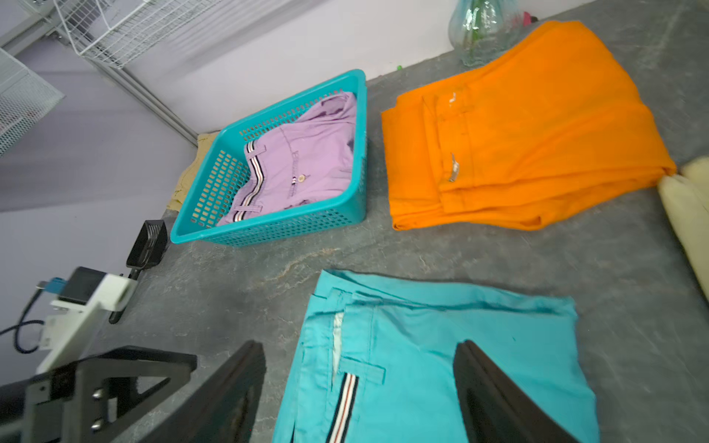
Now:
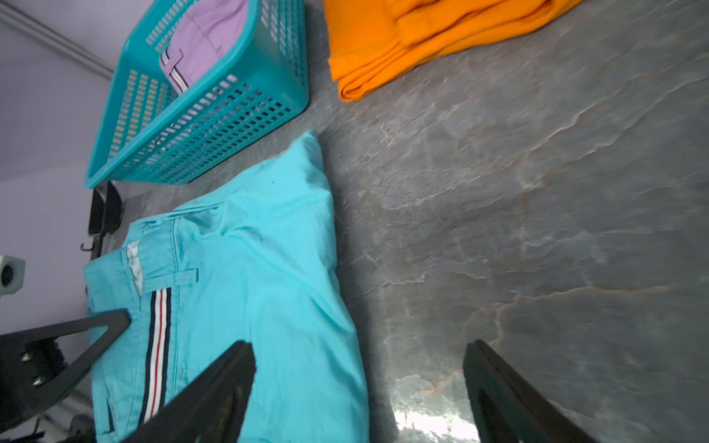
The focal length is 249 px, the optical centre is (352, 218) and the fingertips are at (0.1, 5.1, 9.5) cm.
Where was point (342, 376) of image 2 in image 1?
out of view
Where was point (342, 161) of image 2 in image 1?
[387, 272]
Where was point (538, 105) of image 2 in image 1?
[530, 279]
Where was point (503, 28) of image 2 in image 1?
[509, 223]
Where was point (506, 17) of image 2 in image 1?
[513, 219]
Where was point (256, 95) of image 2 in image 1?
[334, 213]
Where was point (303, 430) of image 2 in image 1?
out of view
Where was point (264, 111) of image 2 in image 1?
[333, 220]
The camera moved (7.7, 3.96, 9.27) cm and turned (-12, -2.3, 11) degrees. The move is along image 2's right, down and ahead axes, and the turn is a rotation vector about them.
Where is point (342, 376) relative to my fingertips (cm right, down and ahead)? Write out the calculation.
In image 1: out of view, so can't triangulate
Depth by eye ≈ 16.8 cm
Right of the camera ≈ -0.7 cm
Down from the camera ≈ 10.0 cm
From the fingertips = (right, down, depth) − fingertips = (-0.7, 10.0, 16.8) − (0.1, 5.1, 9.5) = (-0.8, 4.9, 7.3) cm
Would closing now pinch that exact spot? no
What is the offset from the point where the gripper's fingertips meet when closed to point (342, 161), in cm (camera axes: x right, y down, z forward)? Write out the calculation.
In image 1: (387, 272)
Lens distortion: small
Corrected for the turn = (387, 272) rotated by (12, 2.3, -11) degrees = (401, 211)
Parallax in x = 401 − 342 = 59 px
Pixels from centre = 401 − 352 = 49 px
Depth = (focal length × move right − pixels from centre × move ahead) ÷ parallax = (249 × 7.7 − 49 × 9.27) ÷ 59 = (1917.3 − 454.23) ÷ 59 = 1463.07 ÷ 59 = 24.8 cm
Right of the camera ≈ -1.1 cm
Down from the camera ≈ -5.4 cm
From the fingertips = (right, down, depth) − fingertips = (-1.1, -5.4, 24.8) − (0.1, 5.1, 9.5) = (-1.2, -10.5, 15.3) cm
Would closing now pinch that exact spot? no
